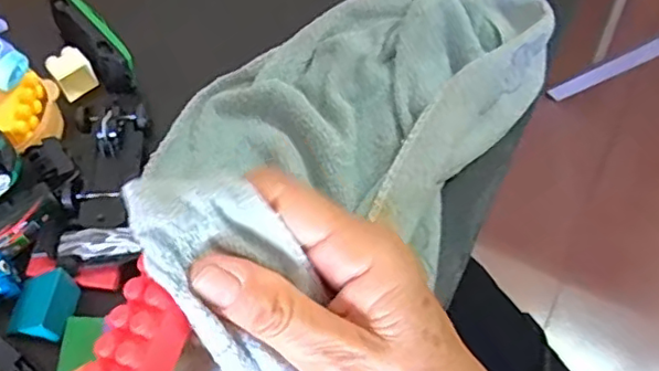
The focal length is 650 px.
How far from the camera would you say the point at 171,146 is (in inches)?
13.24

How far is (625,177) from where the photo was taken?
127.6 centimetres

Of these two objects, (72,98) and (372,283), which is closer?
(372,283)

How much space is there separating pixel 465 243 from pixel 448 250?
12 mm

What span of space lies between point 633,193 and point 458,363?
1181 mm

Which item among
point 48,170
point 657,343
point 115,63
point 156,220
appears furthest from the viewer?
point 657,343

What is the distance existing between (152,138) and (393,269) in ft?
0.604

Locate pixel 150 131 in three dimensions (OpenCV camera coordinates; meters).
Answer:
(-0.098, -0.029, 0.351)

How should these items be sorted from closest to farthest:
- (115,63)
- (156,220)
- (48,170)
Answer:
(156,220) → (48,170) → (115,63)

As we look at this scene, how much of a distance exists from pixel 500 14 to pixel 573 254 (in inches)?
40.97

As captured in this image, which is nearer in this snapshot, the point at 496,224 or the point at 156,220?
the point at 156,220

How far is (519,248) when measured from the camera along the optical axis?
1.329 m

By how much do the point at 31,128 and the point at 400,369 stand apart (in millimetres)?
229

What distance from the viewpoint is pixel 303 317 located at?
20.8 cm

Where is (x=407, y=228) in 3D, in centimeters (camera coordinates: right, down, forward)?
(3.6, 2.0, 31.2)

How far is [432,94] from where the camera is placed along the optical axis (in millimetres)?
342

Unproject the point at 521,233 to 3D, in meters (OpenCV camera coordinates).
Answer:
(0.375, 0.097, 1.318)

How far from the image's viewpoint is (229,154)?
34.1cm

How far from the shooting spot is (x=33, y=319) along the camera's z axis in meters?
0.275

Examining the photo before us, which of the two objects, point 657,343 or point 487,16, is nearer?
point 487,16

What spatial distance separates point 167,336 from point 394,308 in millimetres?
74

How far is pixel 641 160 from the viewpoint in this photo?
4.133 ft

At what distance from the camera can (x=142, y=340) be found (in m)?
0.196
